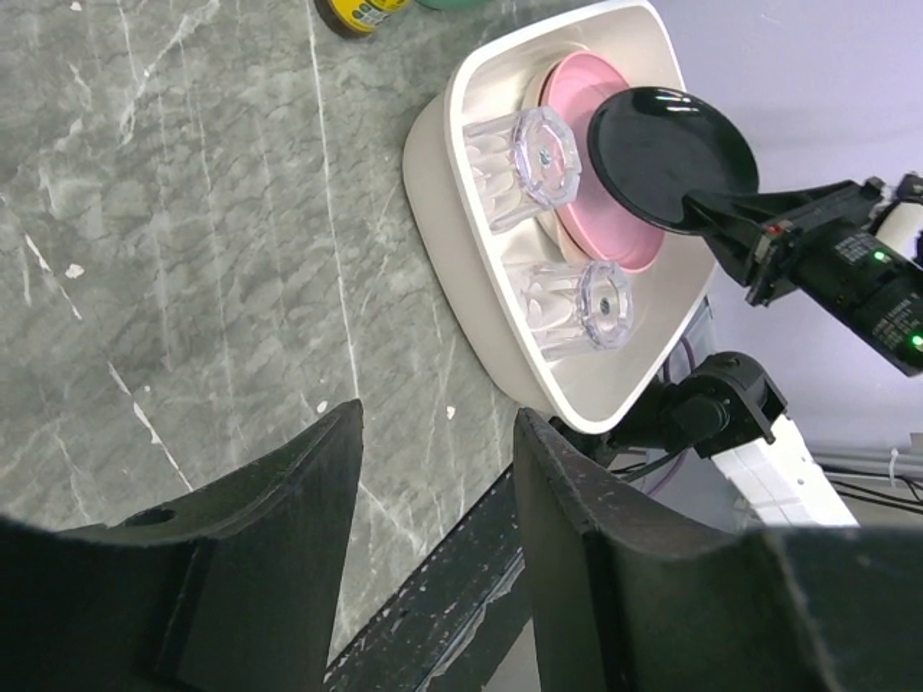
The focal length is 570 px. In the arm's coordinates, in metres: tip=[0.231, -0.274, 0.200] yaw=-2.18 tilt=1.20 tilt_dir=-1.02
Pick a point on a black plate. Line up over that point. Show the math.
Black plate: pixel (661, 144)
Where the gripper would land: (181, 419)
Offset right in the picture ≈ 0.339 m
Offset up in the picture ≈ 0.244 m
Picture right, in the arm's axes = (cos(yaw), sin(yaw)) = (cos(-2.18), sin(-2.18)) = (-0.572, -0.820)
Picture up, in the arm's axes = (-sin(yaw), cos(yaw)) = (0.820, -0.572)
Move = offset right × picture right + offset up × picture up = 0.339 × (-0.572, -0.820) + 0.244 × (0.820, -0.572) = (0.006, -0.418) m
Target = tip + move = (0.231, -0.274) + (0.006, -0.418) = (0.237, -0.692) m
Length of the move = √(0.006² + (-0.418)²) = 0.418 m
Already lined up (within 0.02 m)? 0.418 ≥ 0.02, so no
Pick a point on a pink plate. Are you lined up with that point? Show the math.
Pink plate: pixel (610, 234)
Where the gripper would land: (181, 419)
Offset right in the picture ≈ 0.338 m
Offset up in the picture ≈ 0.175 m
Picture right, in the arm's axes = (cos(yaw), sin(yaw)) = (cos(-2.18), sin(-2.18)) = (-0.572, -0.820)
Picture up, in the arm's axes = (-sin(yaw), cos(yaw)) = (0.820, -0.572)
Move = offset right × picture right + offset up × picture up = 0.338 × (-0.572, -0.820) + 0.175 × (0.820, -0.572) = (-0.050, -0.377) m
Target = tip + move = (0.231, -0.274) + (-0.050, -0.377) = (0.181, -0.651) m
Length of the move = √((-0.050)² + (-0.377)²) = 0.380 m
Lined up (within 0.02 m)? 0.380 ≥ 0.02, so no
